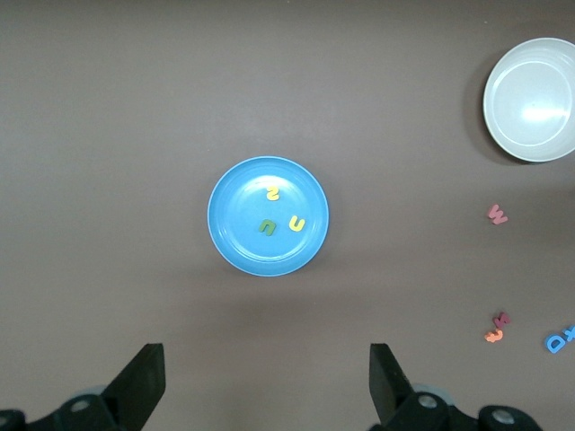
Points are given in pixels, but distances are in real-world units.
Prompt: What distance separates the spot at (237, 91) from the spot at (349, 157)?
Response: 21.5cm

Prompt: Could you check if the spot at (237, 91) is closer to the camera than 30cm? Reply YES or NO.
Response: NO

Prompt: What distance is the spot at (417, 172) from the camera at?
Response: 59.5cm

Prompt: What's the distance from my viewpoint to the spot at (56, 57)?
Response: 55.3cm

Prompt: depth from camera for the spot at (207, 327)
Response: 60.8cm

Prompt: Range to the spot at (349, 157)?
Response: 58.8cm

